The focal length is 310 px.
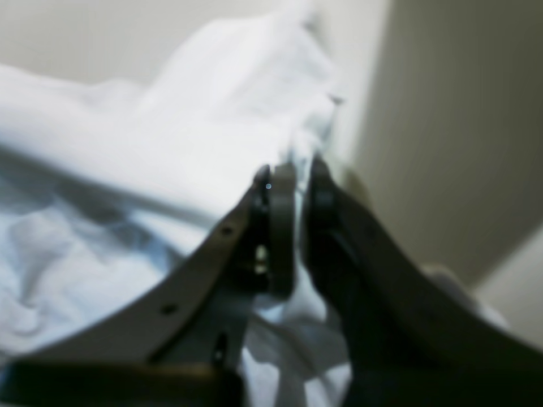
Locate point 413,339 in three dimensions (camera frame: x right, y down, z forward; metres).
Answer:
(0.024, 0.023, 0.050)

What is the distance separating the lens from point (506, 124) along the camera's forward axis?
0.608ft

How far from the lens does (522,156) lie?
7.04 inches

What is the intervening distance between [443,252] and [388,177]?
5.8 cm

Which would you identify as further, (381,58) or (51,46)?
(51,46)

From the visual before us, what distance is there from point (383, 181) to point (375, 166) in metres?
0.01

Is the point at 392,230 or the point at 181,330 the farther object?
the point at 392,230

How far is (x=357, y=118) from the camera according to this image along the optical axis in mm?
216

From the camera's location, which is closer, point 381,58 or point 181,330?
point 181,330

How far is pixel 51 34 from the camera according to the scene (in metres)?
0.34

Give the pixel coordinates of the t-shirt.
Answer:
(103, 170)

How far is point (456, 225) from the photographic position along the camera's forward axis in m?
0.18

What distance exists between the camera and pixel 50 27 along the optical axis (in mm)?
339

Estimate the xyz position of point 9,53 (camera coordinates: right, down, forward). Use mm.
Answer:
(-279, -160, 350)

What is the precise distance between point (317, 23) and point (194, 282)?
9.37 inches

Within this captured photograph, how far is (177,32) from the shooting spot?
0.28 meters

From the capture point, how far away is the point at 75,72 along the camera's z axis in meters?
0.31

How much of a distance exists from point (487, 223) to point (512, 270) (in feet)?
0.10
